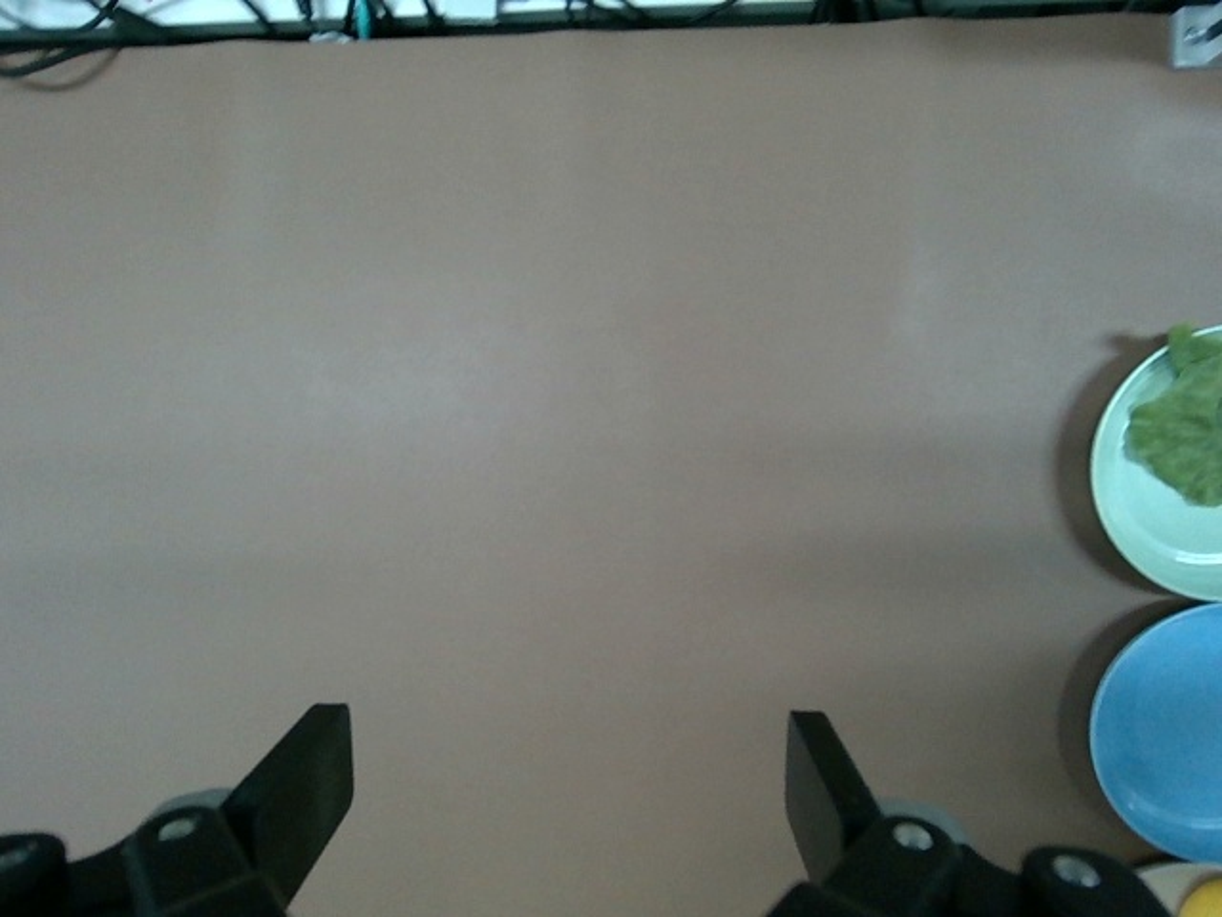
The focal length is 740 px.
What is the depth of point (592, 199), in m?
0.557
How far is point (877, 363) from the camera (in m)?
0.553
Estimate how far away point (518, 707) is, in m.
0.587
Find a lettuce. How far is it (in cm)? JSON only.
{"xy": [1182, 425], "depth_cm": 53.0}
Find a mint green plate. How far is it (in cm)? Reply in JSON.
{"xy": [1131, 503], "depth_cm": 54.0}
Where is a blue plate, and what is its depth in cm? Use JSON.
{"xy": [1169, 738], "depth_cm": 54.7}
